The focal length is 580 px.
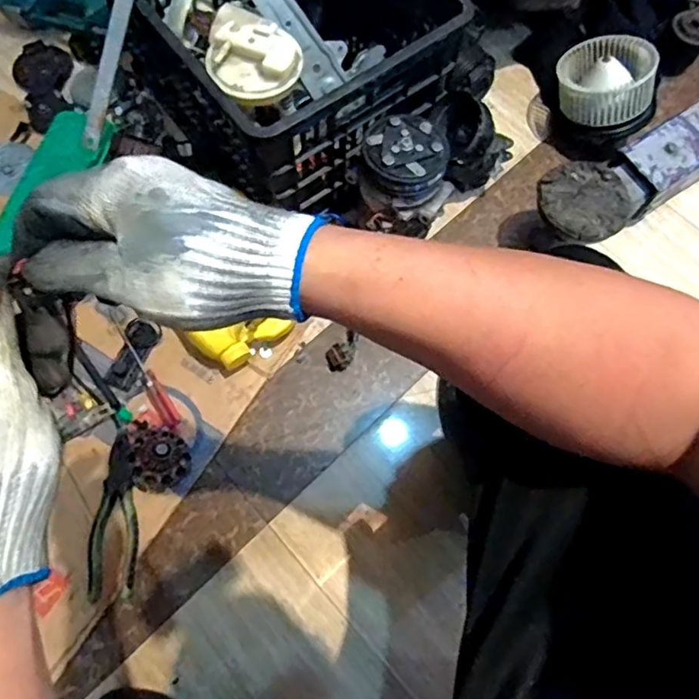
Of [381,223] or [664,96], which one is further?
[664,96]

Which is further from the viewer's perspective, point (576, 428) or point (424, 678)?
point (424, 678)

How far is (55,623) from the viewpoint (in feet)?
2.406

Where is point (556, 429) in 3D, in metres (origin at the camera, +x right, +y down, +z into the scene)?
(0.102, 0.039, 0.291)

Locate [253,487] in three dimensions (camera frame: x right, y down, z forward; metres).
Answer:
(-0.129, 0.184, 0.805)

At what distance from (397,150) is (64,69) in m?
0.682

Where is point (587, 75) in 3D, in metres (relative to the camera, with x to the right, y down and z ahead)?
(0.393, -0.452, 0.925)

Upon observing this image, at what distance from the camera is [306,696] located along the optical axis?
2.381 ft

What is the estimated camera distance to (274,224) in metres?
0.261

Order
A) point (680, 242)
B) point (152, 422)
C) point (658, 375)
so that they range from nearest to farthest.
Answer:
point (658, 375), point (152, 422), point (680, 242)

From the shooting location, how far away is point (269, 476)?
811mm

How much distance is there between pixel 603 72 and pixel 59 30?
961mm

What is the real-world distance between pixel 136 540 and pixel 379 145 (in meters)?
0.593

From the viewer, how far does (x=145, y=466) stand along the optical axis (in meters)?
0.761

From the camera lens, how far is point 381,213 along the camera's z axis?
782mm

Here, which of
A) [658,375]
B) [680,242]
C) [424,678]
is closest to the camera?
[658,375]

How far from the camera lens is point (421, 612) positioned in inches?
29.85

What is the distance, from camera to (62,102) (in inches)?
38.09

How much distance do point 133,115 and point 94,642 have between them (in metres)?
0.779

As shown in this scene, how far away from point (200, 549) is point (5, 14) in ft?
3.262

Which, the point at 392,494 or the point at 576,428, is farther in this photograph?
the point at 392,494

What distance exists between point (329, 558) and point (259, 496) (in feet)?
0.400

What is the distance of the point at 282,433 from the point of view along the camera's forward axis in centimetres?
82.8
